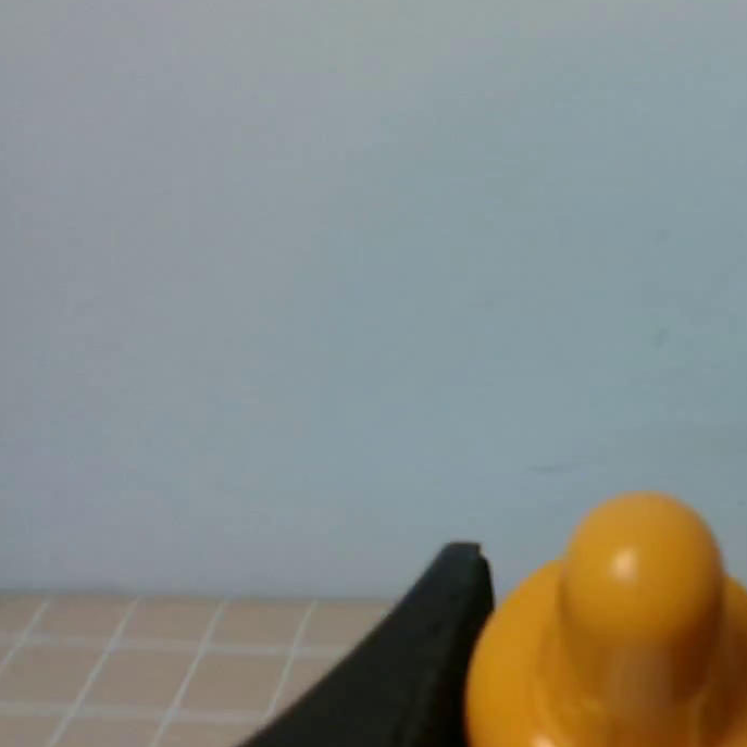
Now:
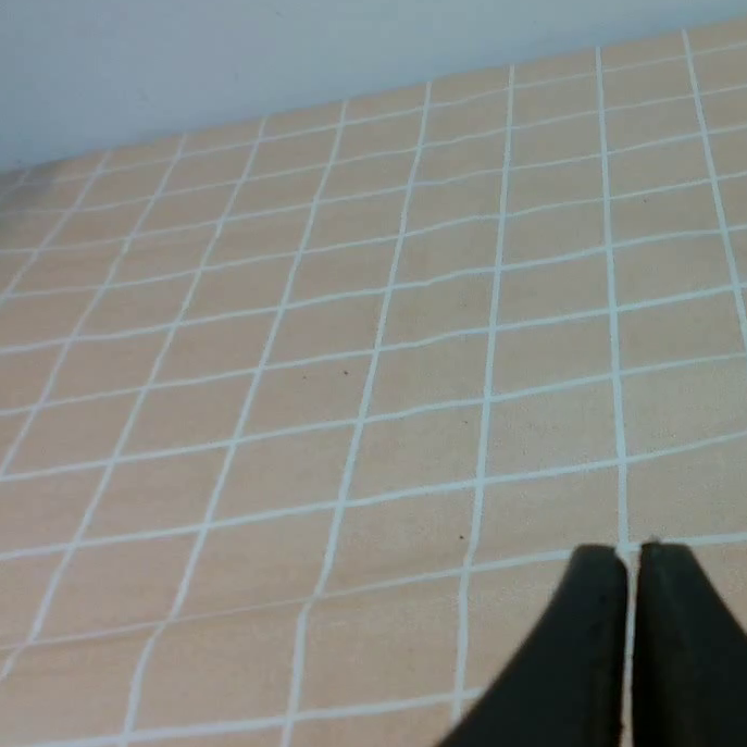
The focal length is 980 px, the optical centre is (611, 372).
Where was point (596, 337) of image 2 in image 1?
out of view
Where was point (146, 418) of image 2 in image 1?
out of view
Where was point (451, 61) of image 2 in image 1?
hidden
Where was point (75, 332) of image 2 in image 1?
out of view
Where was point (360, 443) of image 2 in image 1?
out of view
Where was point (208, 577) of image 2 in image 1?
out of view
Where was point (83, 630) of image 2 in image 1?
out of view
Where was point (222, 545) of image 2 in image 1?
out of view
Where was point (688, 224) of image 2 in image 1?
out of view
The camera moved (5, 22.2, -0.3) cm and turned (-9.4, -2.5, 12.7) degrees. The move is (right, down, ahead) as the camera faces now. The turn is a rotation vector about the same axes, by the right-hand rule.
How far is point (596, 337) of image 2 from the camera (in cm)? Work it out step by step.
Match in image 1: out of view, so can't triangulate
Depth by eye ≈ 37.1 cm
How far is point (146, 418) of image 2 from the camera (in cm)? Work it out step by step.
Match in image 1: out of view, so can't triangulate
Depth by eye ≈ 38.5 cm
